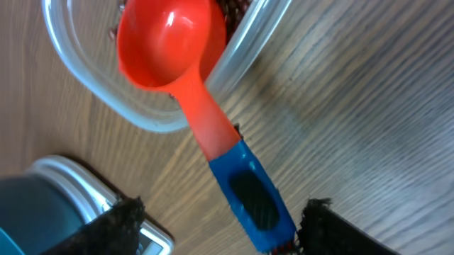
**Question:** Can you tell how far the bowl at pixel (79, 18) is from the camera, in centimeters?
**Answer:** 22.1 cm

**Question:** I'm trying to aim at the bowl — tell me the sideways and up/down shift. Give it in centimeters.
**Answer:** left 14.2 cm, up 7.5 cm

